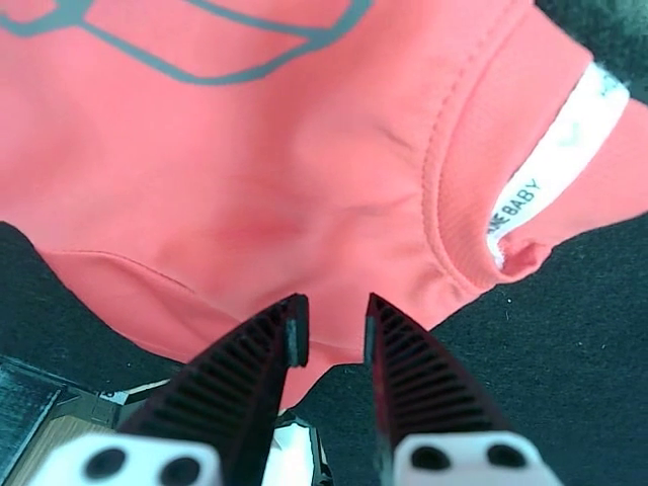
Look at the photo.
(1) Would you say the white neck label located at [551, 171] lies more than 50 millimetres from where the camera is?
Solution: yes
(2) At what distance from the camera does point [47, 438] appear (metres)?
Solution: 0.268 metres
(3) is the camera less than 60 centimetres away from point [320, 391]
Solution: yes
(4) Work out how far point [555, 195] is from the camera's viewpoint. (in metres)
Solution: 0.117 metres
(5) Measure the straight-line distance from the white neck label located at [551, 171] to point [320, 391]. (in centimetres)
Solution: 16.9 centimetres
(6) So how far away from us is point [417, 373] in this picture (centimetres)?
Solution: 9.8 centimetres
